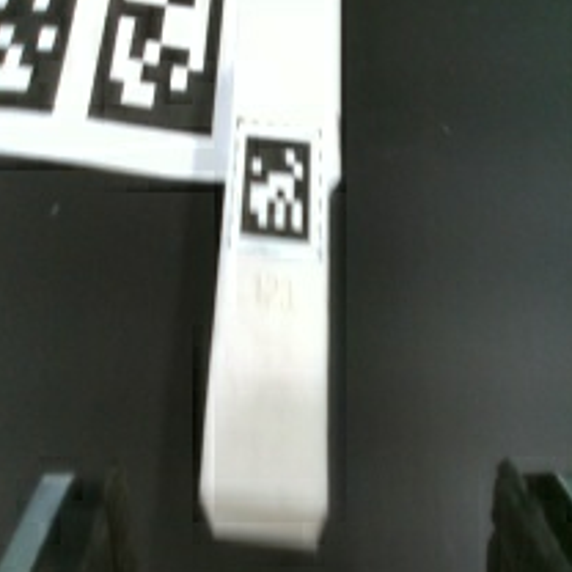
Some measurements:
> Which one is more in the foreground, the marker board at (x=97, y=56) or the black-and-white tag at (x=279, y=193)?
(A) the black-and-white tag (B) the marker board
A
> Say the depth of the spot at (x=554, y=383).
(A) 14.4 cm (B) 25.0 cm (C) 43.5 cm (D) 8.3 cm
A
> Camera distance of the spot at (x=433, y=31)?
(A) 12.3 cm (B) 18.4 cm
B
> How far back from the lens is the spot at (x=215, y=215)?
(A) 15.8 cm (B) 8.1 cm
A
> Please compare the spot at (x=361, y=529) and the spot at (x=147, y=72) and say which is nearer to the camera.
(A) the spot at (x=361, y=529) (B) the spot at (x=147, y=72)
A
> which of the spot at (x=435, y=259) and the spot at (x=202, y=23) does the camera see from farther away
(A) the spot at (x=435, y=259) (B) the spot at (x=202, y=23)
B
